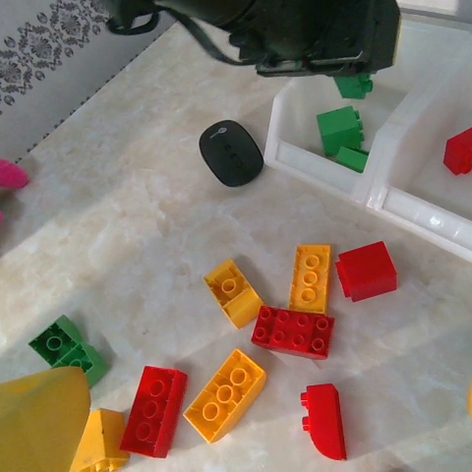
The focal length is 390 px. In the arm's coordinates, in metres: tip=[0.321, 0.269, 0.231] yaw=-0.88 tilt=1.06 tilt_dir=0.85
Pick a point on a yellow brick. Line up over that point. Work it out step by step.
Yellow brick: pixel (224, 393)
Where the gripper would land: (360, 456)
Gap right in the image ≈ -0.098 m
Gap up in the image ≈ 0.045 m
Image right, in the arm's axes = (cos(yaw), sin(yaw)) = (cos(-0.88), sin(-0.88)) = (0.637, -0.771)
Image up, in the arm's axes = (-sin(yaw), cos(yaw)) = (0.771, 0.637)
Move = gap right × image right + gap up × image up = -0.098 × (0.637, -0.771) + 0.045 × (0.771, 0.637) = (-0.028, 0.104) m
Target = tip + move = (0.321, 0.269) + (-0.028, 0.104) = (0.293, 0.373) m
Distance to move = √((-0.028)² + 0.104²) = 0.108 m
Lined up already (within 0.02 m)? 0.108 ≥ 0.02, so no
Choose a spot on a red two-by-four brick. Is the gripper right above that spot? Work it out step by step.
Red two-by-four brick: pixel (293, 331)
Where the gripper would land: (360, 456)
Gap right in the image ≈ -0.041 m
Gap up in the image ≈ 0.087 m
Image right, in the arm's axes = (cos(yaw), sin(yaw)) = (cos(-0.88), sin(-0.88)) = (0.637, -0.771)
Image up, in the arm's axes = (-sin(yaw), cos(yaw)) = (0.771, 0.637)
Move = gap right × image right + gap up × image up = -0.041 × (0.637, -0.771) + 0.087 × (0.771, 0.637) = (0.041, 0.087) m
Target = tip + move = (0.321, 0.269) + (0.041, 0.087) = (0.362, 0.356) m
Distance to move = √(0.041² + 0.087²) = 0.096 m
Lined up (within 0.02 m)? 0.096 ≥ 0.02, so no
